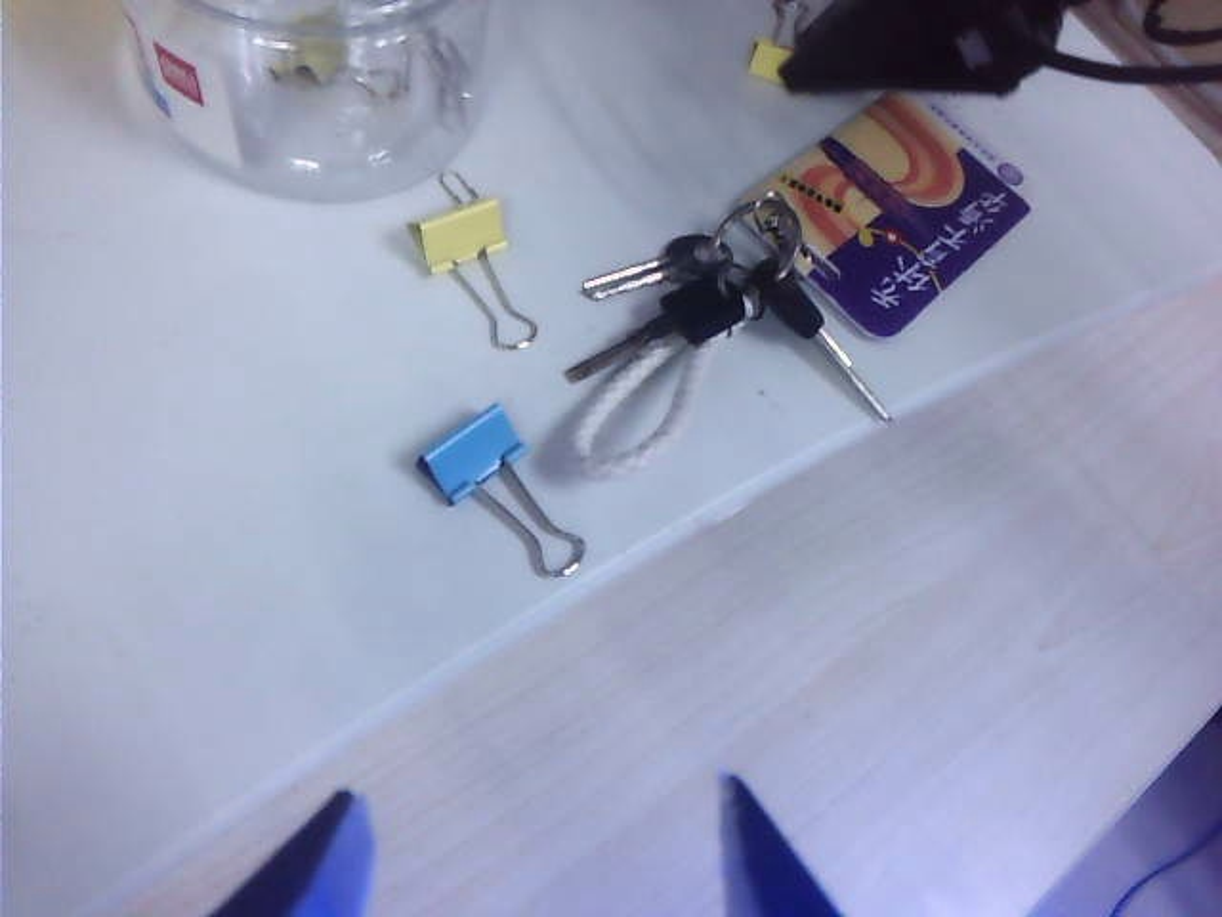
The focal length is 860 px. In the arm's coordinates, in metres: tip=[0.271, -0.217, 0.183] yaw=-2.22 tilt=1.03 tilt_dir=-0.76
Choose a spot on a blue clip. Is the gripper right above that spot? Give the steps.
Blue clip: at (468, 453)
Spot straight below the gripper: (467, 894)
Error right in the image ~ -0.015 m
Error up in the image ~ 0.099 m
Image right, in the arm's axes = (cos(yaw), sin(yaw)) = (cos(-2.22), sin(-2.22)) = (-0.605, -0.797)
Image up, in the arm's axes = (-sin(yaw), cos(yaw)) = (0.797, -0.605)
Move = error right * image right + error up * image up = -0.015 * (-0.605, -0.797) + 0.099 * (0.797, -0.605) = (0.088, -0.048) m
New position = tip + move = (0.271, -0.217) + (0.088, -0.048) = (0.359, -0.265) m
Length of the move = sqrt(0.088**2 + (-0.048)**2) = 0.100 m
Lined up (within 0.02 m)? 0.100 >= 0.02, so no
